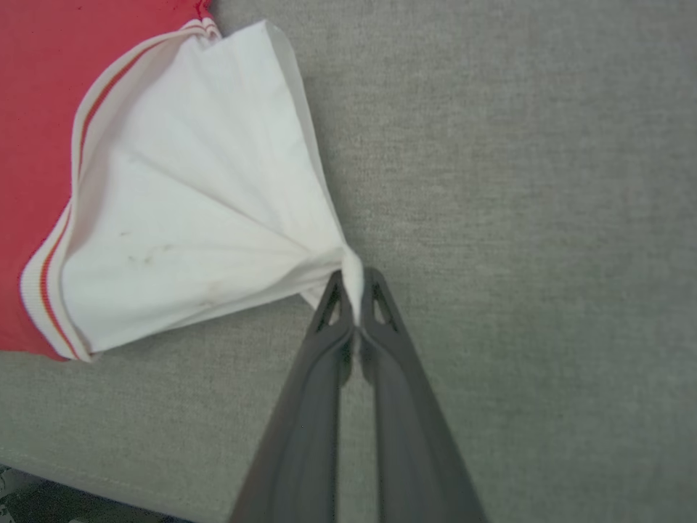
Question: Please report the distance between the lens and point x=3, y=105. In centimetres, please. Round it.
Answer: I'd say 20 cm.

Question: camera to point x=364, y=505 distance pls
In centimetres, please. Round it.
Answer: Around 12 cm.

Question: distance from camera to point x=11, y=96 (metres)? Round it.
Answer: Point x=11, y=96 sits about 0.20 m away.

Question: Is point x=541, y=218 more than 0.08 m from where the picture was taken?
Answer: Yep

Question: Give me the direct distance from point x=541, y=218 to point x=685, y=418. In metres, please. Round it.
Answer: Approximately 0.08 m.

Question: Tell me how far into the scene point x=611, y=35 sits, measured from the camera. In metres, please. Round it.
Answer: Somewhere near 0.13 m.

